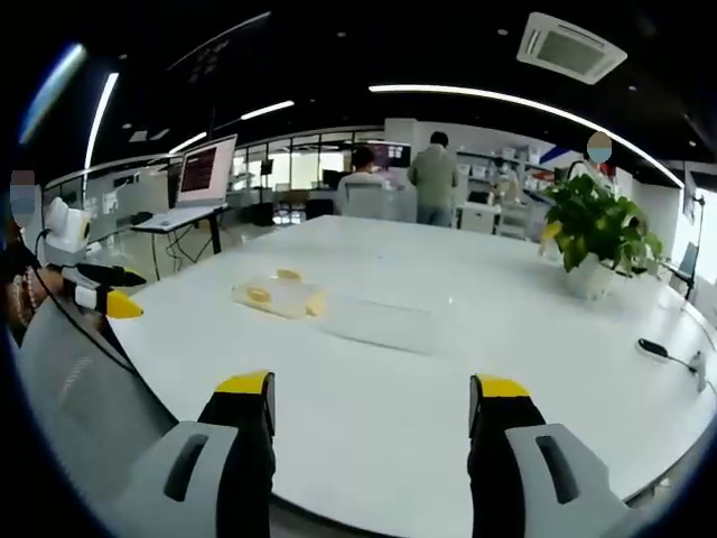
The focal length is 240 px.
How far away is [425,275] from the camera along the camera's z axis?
568 millimetres

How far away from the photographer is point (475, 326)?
1.203 feet

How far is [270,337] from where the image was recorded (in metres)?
0.322

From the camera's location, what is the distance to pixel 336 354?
0.301 metres

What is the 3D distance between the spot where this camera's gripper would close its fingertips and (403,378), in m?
0.158

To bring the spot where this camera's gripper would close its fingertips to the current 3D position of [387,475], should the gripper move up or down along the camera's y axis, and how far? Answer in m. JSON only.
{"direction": "down", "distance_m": 0.119}

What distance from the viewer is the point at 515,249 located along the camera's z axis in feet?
2.845

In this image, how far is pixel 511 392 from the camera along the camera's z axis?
3.04 inches

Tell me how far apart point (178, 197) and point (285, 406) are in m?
1.004

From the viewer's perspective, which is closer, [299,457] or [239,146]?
[299,457]

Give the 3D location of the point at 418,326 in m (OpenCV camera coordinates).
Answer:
(0.080, 0.085, 0.368)

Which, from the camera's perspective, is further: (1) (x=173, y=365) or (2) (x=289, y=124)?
(2) (x=289, y=124)

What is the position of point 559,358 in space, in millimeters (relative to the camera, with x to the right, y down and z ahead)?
(306, 135, 269)

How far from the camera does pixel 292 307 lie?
383mm

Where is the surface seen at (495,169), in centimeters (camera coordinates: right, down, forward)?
(264.3, -214.7, 407.2)

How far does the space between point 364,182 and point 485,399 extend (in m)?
2.430

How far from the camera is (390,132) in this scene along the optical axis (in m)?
5.285

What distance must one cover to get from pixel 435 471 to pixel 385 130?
6398 mm

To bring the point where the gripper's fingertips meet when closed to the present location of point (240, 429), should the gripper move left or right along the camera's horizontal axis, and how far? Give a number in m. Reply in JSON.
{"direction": "left", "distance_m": 0.054}

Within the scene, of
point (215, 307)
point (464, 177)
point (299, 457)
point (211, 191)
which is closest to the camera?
point (299, 457)

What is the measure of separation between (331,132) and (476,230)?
446.0 centimetres

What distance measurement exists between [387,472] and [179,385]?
261 millimetres

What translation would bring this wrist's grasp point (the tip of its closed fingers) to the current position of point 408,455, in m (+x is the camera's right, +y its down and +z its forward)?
(0.025, 0.111, 0.040)

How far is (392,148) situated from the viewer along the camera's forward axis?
330.9cm

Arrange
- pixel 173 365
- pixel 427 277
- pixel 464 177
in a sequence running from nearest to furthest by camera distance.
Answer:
pixel 173 365
pixel 427 277
pixel 464 177

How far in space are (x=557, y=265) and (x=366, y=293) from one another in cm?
78.1
